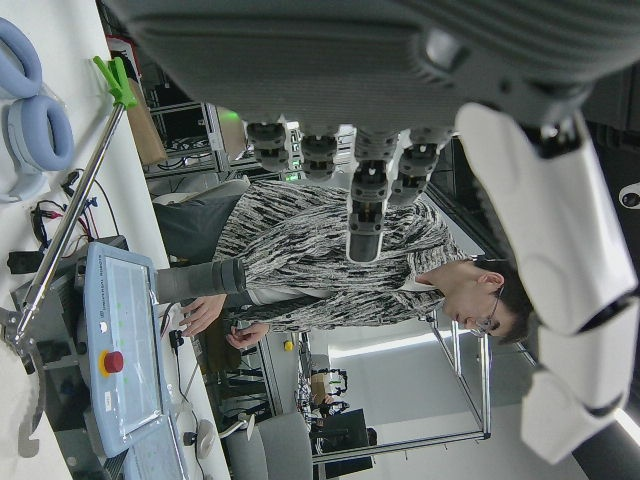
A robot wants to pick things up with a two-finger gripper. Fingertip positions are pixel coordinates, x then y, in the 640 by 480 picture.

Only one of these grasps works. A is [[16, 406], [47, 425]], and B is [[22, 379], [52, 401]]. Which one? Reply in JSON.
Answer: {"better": "A", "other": "misses"}

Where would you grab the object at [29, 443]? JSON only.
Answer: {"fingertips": [[18, 424], [38, 434]]}

